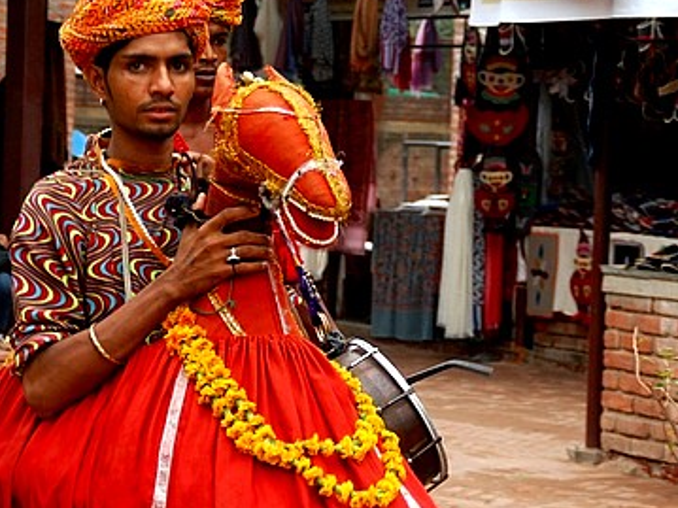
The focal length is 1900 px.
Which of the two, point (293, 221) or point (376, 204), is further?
point (376, 204)

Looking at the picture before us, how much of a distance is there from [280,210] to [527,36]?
8.97 metres

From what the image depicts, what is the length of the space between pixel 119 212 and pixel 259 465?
1.80 feet

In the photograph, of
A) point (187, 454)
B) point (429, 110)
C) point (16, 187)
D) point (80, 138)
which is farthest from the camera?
point (429, 110)

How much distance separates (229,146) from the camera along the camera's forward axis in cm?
314

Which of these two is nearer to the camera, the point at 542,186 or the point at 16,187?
the point at 16,187

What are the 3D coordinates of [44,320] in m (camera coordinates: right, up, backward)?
(-0.50, -0.11, -3.25)

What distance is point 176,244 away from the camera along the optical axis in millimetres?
3352

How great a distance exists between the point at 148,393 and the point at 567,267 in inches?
378

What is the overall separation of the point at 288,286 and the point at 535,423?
7.07 m

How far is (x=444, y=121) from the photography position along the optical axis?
78.5 ft

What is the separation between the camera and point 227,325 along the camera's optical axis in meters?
3.23

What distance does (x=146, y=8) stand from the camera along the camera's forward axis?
3.31 m

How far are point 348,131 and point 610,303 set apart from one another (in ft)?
18.3

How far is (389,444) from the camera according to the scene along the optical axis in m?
3.27

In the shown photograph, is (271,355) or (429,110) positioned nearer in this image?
(271,355)

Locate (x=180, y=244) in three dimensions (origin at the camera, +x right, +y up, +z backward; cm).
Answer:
(-27, 2, -325)

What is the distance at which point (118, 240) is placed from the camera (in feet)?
10.9

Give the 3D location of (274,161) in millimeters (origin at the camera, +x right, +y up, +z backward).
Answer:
(-105, 152, -3109)

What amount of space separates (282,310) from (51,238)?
42cm

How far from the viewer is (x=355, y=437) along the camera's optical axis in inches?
125

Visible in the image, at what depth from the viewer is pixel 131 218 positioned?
11.0ft

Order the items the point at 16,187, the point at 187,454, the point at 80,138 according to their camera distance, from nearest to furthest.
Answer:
the point at 187,454 < the point at 16,187 < the point at 80,138
